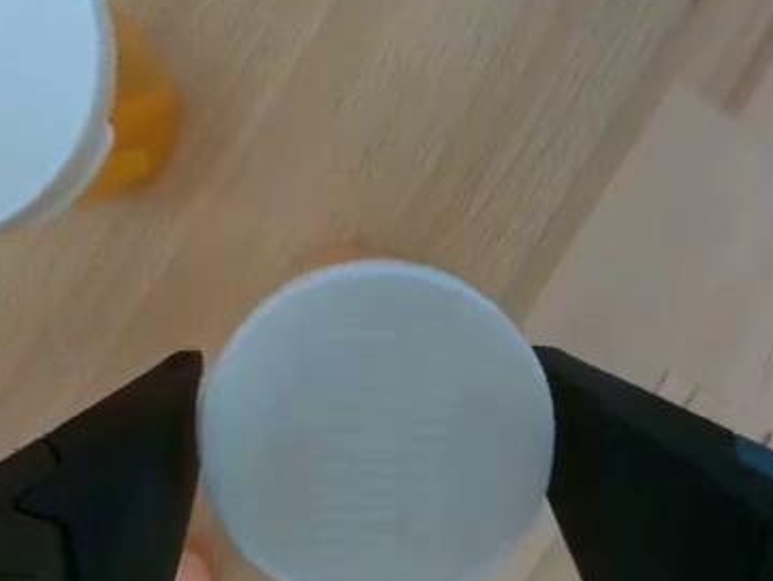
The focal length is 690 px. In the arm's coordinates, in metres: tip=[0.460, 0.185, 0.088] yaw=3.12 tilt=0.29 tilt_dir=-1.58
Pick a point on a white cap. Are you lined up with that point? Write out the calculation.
White cap: at (372, 430)
Spot straight below the gripper: (363, 382)
Gap right in the picture ≈ -0.001 m
Gap up in the picture ≈ -0.001 m
Picture right, in the arm's axes = (cos(yaw), sin(yaw)) = (cos(3.12), sin(3.12)) = (-1.000, 0.022)
Picture up, in the arm's axes = (-sin(yaw), cos(yaw)) = (-0.022, -1.000)
Move = gap right · picture right + gap up · picture up = -0.001 · (-1.000, 0.022) + (-0.001) · (-0.022, -1.000) = (0.001, 0.001) m
New position = tip + move = (0.460, 0.185) + (0.001, 0.001) = (0.461, 0.186) m
Length of the move = √(0.001² + 0.001²) = 0.001 m
Lined up (within 0.02 m)? 0.001 < 0.02, so yes
